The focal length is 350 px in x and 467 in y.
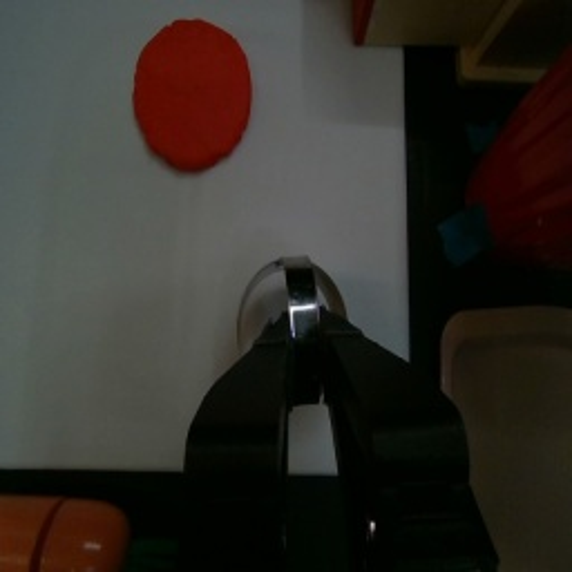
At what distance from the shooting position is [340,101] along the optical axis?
21.3 cm

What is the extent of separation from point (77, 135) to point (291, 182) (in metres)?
0.127

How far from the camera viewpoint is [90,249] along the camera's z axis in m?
0.196

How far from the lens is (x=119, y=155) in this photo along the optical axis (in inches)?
7.99

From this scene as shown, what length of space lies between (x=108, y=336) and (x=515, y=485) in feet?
0.769

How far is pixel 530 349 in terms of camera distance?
20.2 centimetres

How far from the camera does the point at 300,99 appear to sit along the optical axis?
211 mm

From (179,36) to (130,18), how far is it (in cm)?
3.7

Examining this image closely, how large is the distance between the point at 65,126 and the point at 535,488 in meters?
0.310

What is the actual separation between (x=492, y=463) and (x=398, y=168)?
5.40 inches

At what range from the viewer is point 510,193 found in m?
0.166

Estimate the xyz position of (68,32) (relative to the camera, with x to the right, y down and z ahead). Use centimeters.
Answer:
(-13.1, -11.5, 21.0)

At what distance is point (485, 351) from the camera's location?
20.1 cm

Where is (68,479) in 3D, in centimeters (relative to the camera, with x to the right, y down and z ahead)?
(-11.4, 7.6, 18.3)

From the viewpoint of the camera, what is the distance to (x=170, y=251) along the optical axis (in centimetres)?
19.8

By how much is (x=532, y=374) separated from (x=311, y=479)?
0.446 feet

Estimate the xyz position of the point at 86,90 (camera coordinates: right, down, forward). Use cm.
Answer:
(-11.8, -8.8, 20.6)

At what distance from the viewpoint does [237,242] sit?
7.88 inches
